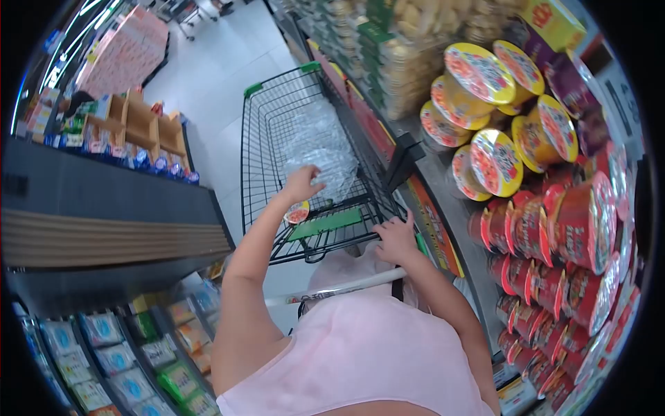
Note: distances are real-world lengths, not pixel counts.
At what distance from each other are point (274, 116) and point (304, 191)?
728mm

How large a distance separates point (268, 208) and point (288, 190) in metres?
0.07

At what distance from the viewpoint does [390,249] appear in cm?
46.2

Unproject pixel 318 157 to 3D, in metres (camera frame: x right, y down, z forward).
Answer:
(-0.044, -0.246, 1.025)

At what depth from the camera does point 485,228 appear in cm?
38.6

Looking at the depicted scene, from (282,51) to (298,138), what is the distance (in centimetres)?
140.8

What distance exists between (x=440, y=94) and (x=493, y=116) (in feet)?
0.61

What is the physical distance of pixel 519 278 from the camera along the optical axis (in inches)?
12.13

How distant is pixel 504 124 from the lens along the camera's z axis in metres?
0.38

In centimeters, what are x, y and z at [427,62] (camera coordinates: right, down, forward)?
(20.6, -29.9, 32.6)

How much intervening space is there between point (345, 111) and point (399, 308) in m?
0.91

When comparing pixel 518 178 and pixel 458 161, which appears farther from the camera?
pixel 458 161

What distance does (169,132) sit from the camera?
167.9 centimetres

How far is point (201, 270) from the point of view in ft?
4.70

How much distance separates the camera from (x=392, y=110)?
1.668 feet

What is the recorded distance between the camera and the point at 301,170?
0.51 metres

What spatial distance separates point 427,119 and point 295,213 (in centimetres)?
67.8

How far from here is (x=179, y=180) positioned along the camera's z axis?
1367 millimetres

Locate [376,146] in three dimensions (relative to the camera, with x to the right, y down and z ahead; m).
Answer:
(0.218, -0.272, 0.899)
